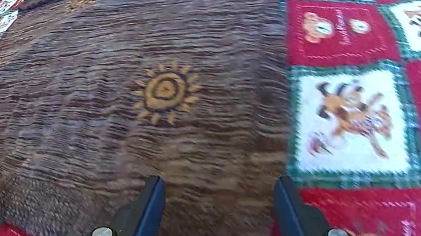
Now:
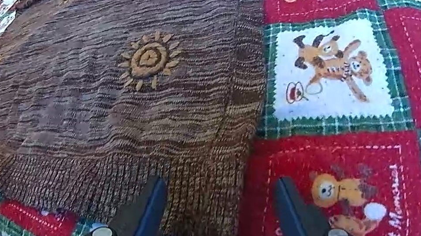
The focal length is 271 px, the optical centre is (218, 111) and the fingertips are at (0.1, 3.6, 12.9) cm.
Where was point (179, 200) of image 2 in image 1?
out of view
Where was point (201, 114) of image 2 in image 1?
[223, 159]
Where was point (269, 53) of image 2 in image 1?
[291, 99]
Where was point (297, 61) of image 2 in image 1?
[320, 110]
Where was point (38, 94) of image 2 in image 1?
[41, 111]
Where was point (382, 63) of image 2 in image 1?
[401, 119]
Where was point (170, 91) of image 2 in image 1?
[189, 129]
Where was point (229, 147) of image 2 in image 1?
[255, 199]
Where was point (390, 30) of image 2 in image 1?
[411, 84]
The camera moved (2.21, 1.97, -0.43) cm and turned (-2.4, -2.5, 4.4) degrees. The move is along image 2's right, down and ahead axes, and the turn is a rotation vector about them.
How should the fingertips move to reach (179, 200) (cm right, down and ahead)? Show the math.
In image 1: out of view, so can't triangulate
Depth ≈ 12.9 cm
Right of the camera ≈ -1.9 cm
Down from the camera ≈ 4.4 cm
From the fingertips = (right, down, depth) − fingertips = (-1.9, 4.4, 12.9) − (0.1, 3.6, 12.9) = (-2.0, 0.8, 0.0) cm
Between the fingers? maybe
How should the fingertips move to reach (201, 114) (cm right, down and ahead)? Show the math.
In image 1: (223, 159)
Lens distortion: small
Without the rotation = (223, 159) rotated by (2.4, 2.5, -4.4) degrees = (238, 146)
Shift in x = 238 − 201 = 37 px
Pixels from centre = 238 − 218 = 20 px
Depth = (focal length × move right − pixels from centre × move ahead) ÷ shift = (271 × 2.21 − 20 × (-0.43)) ÷ 37 = (598.91 − (-8.6)) ÷ 37 = 607.51 ÷ 37 = 16.4 cm
Right of the camera = (x − centre x) × depth ÷ focal length = (201 − 218) × 16.4 ÷ 271 = -1.0 cm
Down from the camera = (y − centre y) × depth ÷ focal length = (114 − 111) × 16.4 ÷ 271 = 0.2 cm
From the fingertips = (right, down, depth) − fingertips = (-1.0, 0.2, 16.4) − (0.1, 3.6, 12.9) = (-1.1, -3.4, 3.5) cm
Between the fingers? no
